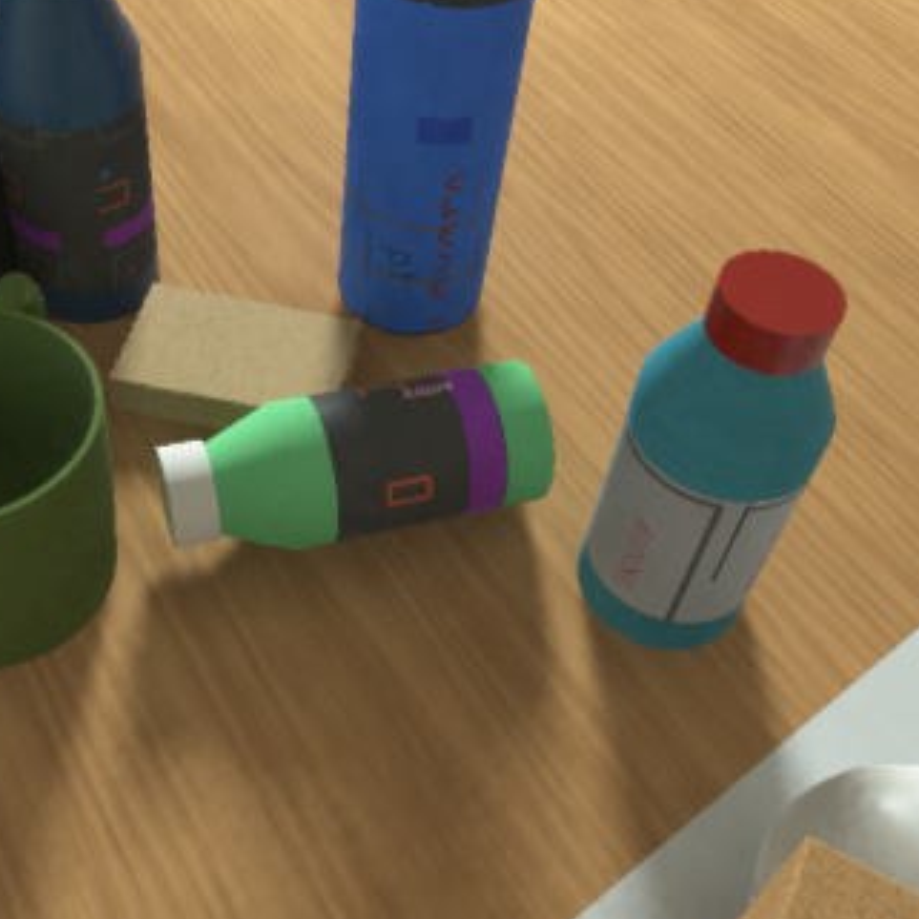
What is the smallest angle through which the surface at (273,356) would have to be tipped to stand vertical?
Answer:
90°
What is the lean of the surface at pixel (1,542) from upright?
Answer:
0°
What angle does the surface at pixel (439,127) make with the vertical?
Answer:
0°
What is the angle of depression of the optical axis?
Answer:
49°
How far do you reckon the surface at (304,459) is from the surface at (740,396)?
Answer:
11.9 cm
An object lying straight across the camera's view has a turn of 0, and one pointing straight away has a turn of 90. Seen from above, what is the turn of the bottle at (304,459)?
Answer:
20°
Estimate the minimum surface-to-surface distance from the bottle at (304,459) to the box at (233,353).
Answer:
0.3 cm
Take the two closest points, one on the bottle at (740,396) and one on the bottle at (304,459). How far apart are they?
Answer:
1.4 cm
